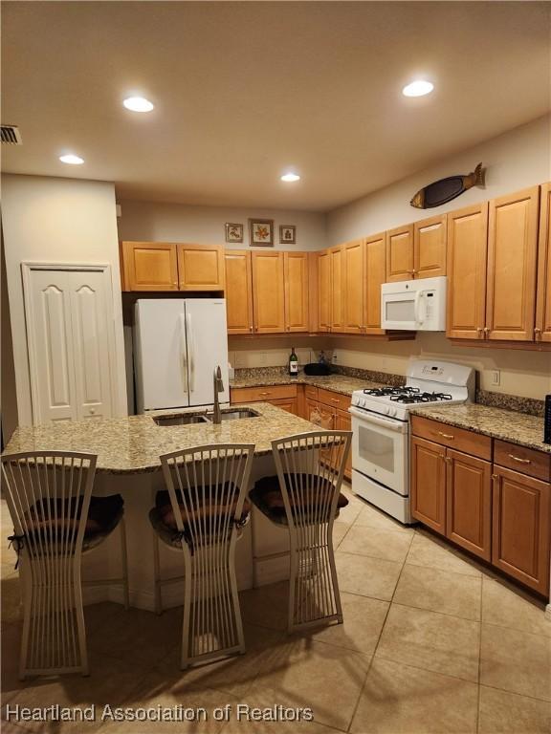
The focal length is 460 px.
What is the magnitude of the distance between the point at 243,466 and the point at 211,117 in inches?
81.1

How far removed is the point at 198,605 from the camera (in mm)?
2375

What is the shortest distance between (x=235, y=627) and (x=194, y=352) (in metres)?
2.60

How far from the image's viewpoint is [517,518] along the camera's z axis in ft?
8.45

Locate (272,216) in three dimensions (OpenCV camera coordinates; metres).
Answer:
(-0.04, -1.72, 5.28)

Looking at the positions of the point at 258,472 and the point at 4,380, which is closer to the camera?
the point at 258,472

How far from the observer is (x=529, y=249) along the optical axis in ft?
8.94

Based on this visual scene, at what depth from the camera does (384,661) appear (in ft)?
6.93

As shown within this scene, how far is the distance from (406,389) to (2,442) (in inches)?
146

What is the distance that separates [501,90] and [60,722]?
3618 mm

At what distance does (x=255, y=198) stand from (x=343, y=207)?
1061mm

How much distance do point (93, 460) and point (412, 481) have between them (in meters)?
2.37

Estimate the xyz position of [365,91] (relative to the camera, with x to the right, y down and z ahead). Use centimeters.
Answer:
(49, -148, 248)

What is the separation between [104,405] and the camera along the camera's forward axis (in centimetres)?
410

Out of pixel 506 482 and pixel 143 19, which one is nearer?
pixel 143 19

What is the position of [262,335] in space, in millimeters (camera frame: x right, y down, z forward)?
(-143, -345, 5133)

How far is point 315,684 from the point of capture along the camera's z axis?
1982 millimetres

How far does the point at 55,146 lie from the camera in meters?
3.16

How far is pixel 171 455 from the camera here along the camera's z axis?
1910 millimetres

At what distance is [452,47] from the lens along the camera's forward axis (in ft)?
6.84

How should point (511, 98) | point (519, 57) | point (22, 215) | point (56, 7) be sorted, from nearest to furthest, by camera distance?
point (56, 7)
point (519, 57)
point (511, 98)
point (22, 215)

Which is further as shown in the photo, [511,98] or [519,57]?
[511,98]

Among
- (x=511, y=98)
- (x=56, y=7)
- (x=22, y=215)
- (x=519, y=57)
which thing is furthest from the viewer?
(x=22, y=215)
